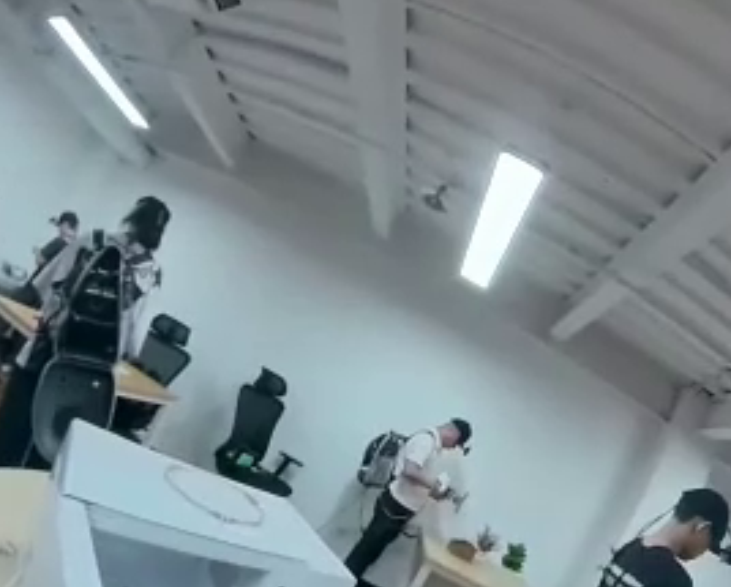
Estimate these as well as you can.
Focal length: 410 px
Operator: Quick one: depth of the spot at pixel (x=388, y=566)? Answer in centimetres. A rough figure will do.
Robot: 271
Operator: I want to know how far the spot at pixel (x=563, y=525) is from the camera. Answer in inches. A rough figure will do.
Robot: 107
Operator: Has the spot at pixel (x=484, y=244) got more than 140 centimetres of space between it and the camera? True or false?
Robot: true
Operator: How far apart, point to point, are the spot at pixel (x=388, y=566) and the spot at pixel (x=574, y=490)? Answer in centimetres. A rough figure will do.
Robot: 168
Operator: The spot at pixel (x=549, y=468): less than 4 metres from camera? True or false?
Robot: true
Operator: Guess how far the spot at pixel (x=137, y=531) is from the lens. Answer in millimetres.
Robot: 419
